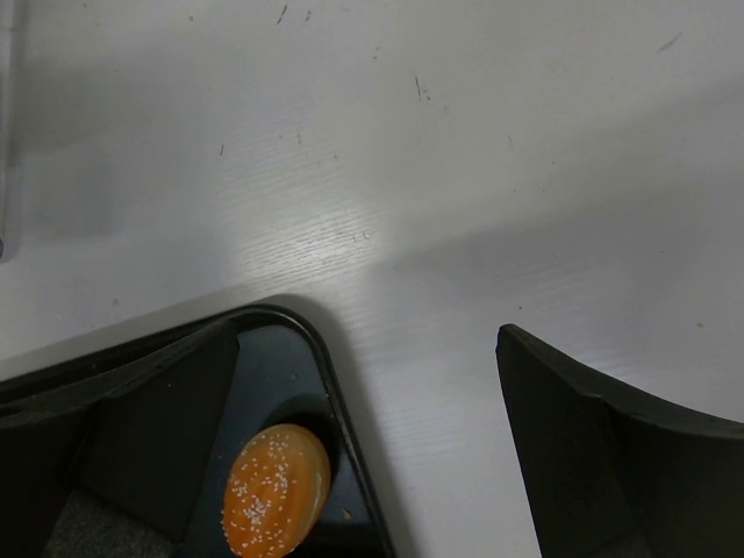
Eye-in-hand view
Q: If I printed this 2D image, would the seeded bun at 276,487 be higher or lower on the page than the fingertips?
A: In the 2D image, the seeded bun at 276,487 appears lower than the fingertips.
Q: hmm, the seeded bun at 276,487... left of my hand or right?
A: Pretty sure it's left.
